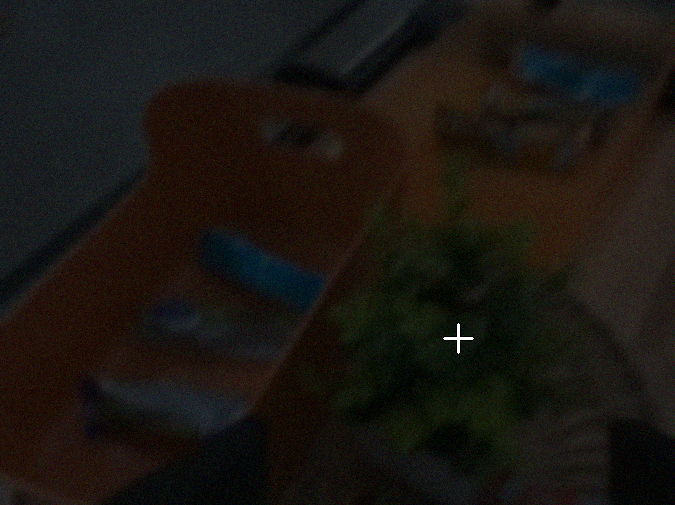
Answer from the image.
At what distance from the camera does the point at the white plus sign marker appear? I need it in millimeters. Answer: 248 mm
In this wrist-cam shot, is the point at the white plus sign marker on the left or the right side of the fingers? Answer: Right
